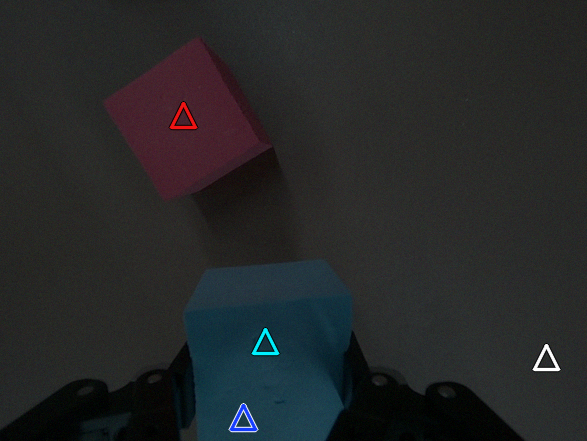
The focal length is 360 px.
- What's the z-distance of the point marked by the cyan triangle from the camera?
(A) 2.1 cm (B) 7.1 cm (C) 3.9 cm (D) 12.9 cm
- D
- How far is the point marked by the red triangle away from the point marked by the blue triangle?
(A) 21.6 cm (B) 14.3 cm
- B
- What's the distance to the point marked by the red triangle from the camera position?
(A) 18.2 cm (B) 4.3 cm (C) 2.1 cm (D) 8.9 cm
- A
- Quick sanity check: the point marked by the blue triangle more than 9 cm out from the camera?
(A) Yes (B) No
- A
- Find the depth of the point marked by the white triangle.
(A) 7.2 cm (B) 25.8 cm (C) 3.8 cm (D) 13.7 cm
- B
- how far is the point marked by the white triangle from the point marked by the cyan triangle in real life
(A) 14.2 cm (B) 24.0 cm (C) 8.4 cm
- B
